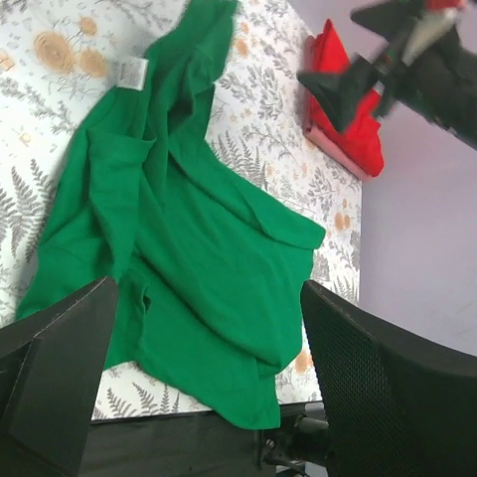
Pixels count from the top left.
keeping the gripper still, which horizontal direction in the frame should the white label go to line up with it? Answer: right
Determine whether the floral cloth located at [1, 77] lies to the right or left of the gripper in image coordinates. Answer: left
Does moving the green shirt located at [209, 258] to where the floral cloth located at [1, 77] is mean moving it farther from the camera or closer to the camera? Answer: closer
